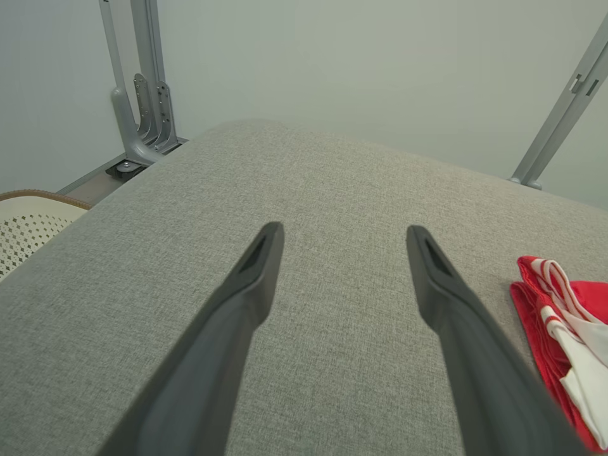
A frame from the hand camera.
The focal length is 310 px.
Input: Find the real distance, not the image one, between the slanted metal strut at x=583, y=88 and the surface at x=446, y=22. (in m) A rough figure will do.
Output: 0.32 meters
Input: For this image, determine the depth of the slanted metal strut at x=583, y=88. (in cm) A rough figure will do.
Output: 57 centimeters
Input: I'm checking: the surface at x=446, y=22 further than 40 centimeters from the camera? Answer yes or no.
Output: yes
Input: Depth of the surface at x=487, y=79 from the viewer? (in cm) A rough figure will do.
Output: 61 centimeters
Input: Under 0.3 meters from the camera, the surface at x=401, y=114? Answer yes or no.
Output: no
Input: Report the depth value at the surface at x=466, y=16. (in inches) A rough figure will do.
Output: 22 inches
